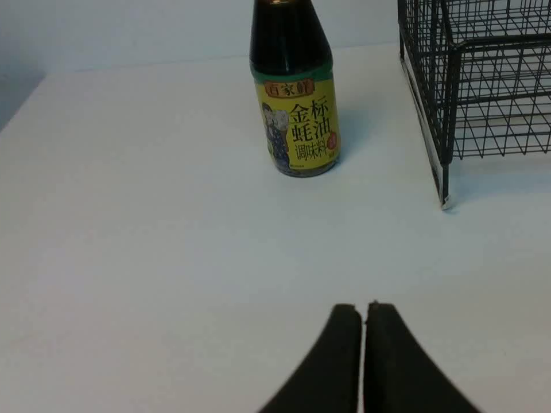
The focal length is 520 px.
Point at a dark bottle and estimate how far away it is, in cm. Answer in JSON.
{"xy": [290, 47], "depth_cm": 32.1}
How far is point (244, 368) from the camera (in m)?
0.263
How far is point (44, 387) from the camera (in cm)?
26.1
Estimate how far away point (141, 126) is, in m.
0.449
